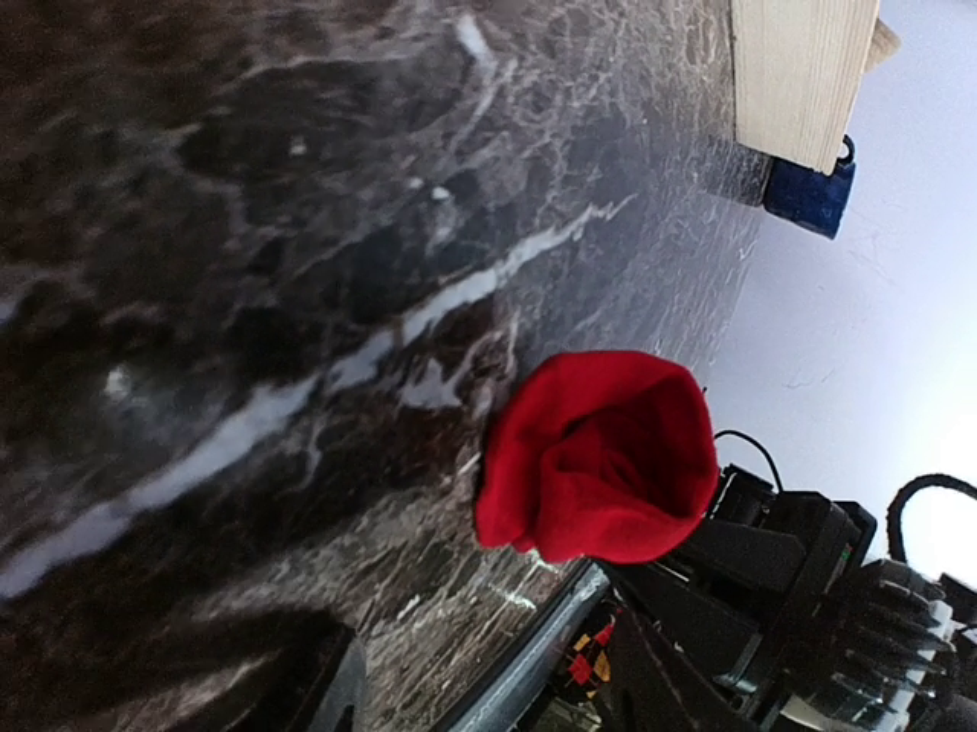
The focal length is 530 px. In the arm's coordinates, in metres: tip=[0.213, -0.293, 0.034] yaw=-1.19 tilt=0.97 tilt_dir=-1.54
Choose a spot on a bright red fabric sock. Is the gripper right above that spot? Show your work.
Bright red fabric sock: at (602, 468)
Going straight down, the gripper lands at: (382, 570)
Offset right in the image ≈ 0.047 m
Offset up in the image ≈ 0.004 m
Image right, in the arm's axes = (cos(yaw), sin(yaw)) = (cos(-1.19), sin(-1.19)) = (0.372, -0.928)
Image up, in the arm's axes = (-sin(yaw), cos(yaw)) = (0.928, 0.372)
Move = offset right * image right + offset up * image up = 0.047 * (0.372, -0.928) + 0.004 * (0.928, 0.372) = (0.021, -0.042) m
Goal = tip + move = (0.213, -0.293) + (0.021, -0.042) = (0.234, -0.335) m
Length of the move = sqrt(0.021^2 + (-0.042)^2) = 0.047 m
Lined up (within 0.02 m)? 0.047 >= 0.02, so no
